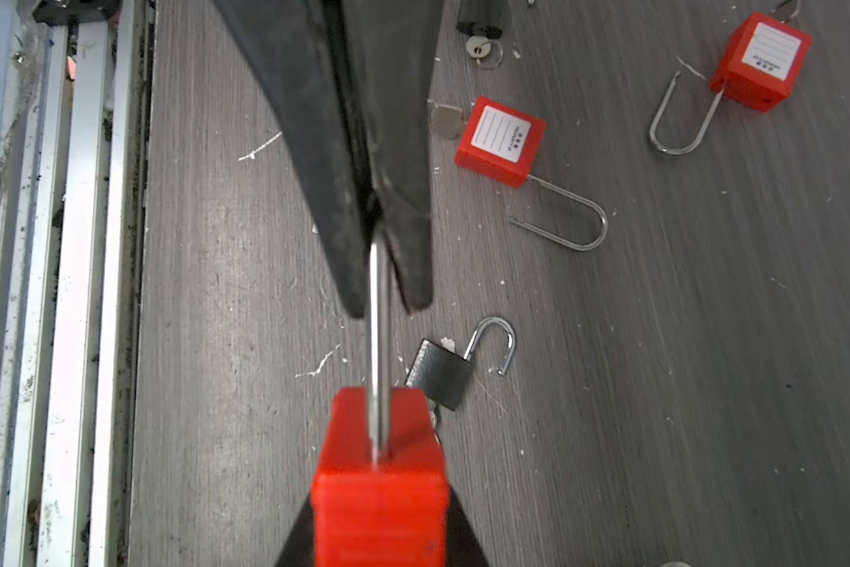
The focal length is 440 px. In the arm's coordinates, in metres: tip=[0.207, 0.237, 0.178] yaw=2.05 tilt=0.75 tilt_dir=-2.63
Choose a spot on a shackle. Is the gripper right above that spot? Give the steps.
Shackle: at (378, 331)
Going straight down, the gripper lands at: (376, 501)
Offset right in the picture ~ 0.002 m
Offset up in the picture ~ 0.030 m
Picture right, in the arm's axes = (cos(yaw), sin(yaw)) = (cos(2.05), sin(2.05)) = (-0.461, 0.887)
Picture up, in the arm's axes = (-sin(yaw), cos(yaw)) = (-0.887, -0.461)
Move = offset right * picture right + offset up * picture up = 0.002 * (-0.461, 0.887) + 0.030 * (-0.887, -0.461) = (-0.028, -0.012) m
New position = tip + move = (0.207, 0.237) + (-0.028, -0.012) = (0.179, 0.225) m
Length of the move = sqrt((-0.028)**2 + (-0.012)**2) = 0.030 m
Lined up (within 0.02 m)? 0.030 >= 0.02, so no
